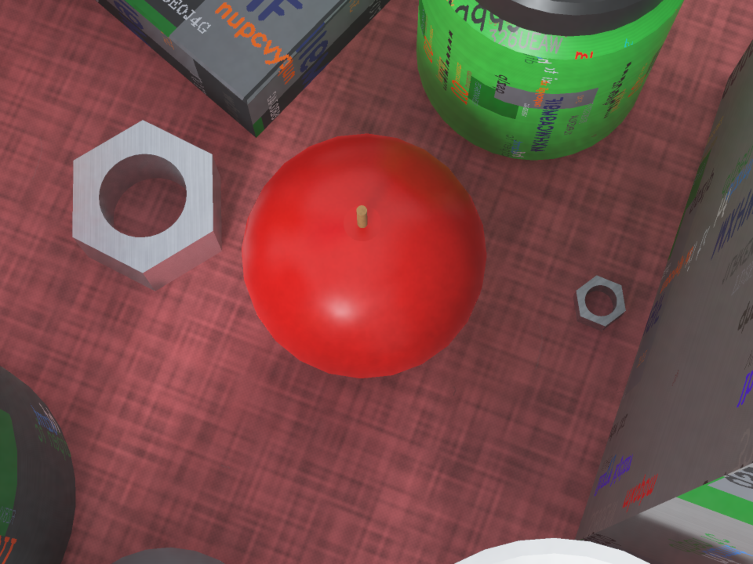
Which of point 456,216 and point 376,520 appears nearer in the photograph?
point 456,216

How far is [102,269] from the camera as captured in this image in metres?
0.38

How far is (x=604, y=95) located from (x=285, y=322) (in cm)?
10.1

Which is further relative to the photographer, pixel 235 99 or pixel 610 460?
pixel 235 99

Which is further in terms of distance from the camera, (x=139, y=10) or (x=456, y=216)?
(x=139, y=10)

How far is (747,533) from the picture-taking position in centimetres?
24.1

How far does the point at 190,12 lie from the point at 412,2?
7.0 cm

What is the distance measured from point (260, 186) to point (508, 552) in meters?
0.16

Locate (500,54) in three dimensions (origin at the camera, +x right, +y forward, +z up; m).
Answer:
(0.030, 0.319, 0.055)

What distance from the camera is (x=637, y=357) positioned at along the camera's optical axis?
36.6 centimetres

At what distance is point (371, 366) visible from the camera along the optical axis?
0.33 m

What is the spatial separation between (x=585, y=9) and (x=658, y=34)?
0.03 meters

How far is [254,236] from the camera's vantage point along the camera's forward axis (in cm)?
33.4

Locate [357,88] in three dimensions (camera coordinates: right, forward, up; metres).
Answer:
(-0.006, 0.393, 0.058)

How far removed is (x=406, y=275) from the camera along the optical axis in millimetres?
321

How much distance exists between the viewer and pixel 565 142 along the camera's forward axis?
1.213 ft

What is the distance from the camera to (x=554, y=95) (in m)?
0.34
